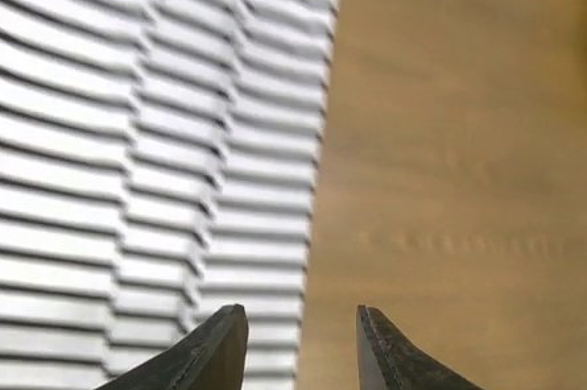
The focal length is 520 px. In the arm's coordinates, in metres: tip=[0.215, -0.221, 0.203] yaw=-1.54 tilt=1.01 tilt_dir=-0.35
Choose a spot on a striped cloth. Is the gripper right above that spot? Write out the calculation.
Striped cloth: pixel (133, 136)
Where the gripper would land: (152, 294)
Error right in the picture: about -0.012 m
Error up in the picture: about 0.094 m
Picture right, in the arm's axes = (cos(yaw), sin(yaw)) = (cos(-1.54), sin(-1.54)) = (0.031, -1.000)
Picture up, in the arm's axes = (-sin(yaw), cos(yaw)) = (1.000, 0.031)
Move = error right * picture right + error up * picture up = -0.012 * (0.031, -1.000) + 0.094 * (1.000, 0.031) = (0.094, 0.015) m
New position = tip + move = (0.215, -0.221) + (0.094, 0.015) = (0.309, -0.206) m
Distance to move = sqrt(0.094^2 + 0.015^2) = 0.095 m
Lined up (within 0.02 m)? 0.095 >= 0.02, so no
